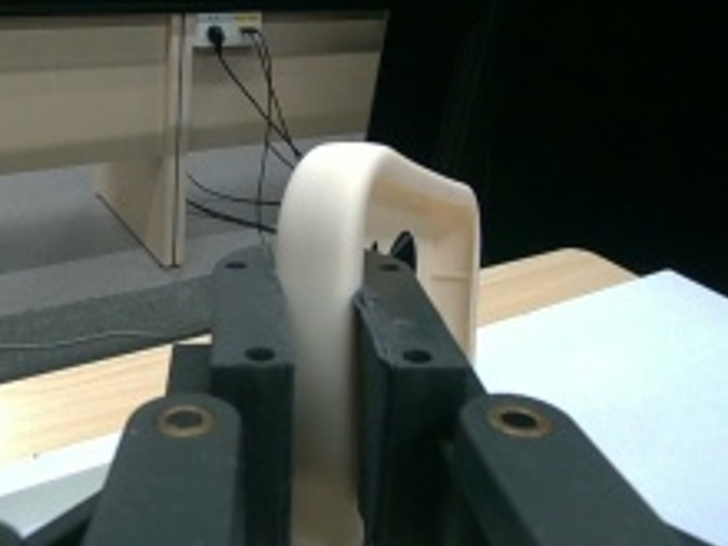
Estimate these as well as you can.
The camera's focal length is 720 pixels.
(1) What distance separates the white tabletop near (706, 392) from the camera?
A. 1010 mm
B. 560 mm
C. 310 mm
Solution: B
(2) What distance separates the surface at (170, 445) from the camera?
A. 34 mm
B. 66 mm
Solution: B
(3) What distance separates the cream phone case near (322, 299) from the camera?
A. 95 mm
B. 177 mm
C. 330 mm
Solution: A
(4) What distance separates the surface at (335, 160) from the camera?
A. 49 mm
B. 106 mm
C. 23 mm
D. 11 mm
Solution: B
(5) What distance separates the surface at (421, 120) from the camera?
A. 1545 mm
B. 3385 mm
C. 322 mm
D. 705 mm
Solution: A
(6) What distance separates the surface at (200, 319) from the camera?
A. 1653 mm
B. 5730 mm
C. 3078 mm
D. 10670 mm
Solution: A
